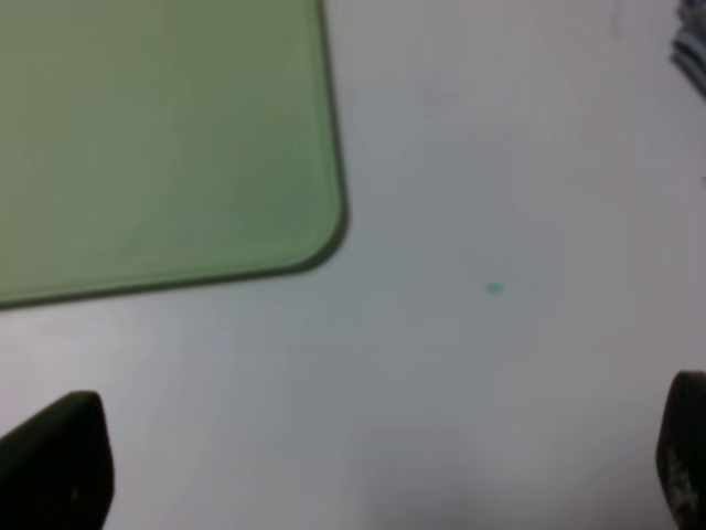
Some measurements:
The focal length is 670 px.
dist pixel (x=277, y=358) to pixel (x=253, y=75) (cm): 15.8
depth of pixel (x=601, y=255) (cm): 37.7
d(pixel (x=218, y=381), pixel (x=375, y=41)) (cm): 21.1
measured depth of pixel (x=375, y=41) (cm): 39.2
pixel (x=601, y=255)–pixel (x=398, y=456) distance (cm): 15.8
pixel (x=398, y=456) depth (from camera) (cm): 34.2
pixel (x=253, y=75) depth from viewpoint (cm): 37.7
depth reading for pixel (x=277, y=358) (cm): 34.6
